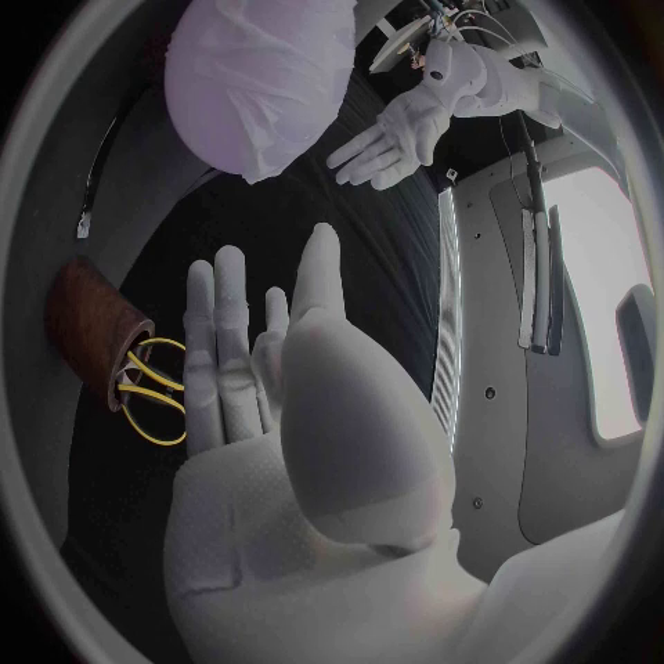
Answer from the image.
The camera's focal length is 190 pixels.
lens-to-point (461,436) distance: 110 centimeters
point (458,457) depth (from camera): 105 centimeters
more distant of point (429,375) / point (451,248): Point (451,248)
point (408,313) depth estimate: 130 centimeters
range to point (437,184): 212 centimeters
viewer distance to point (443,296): 164 centimeters
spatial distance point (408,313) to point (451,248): 115 centimeters
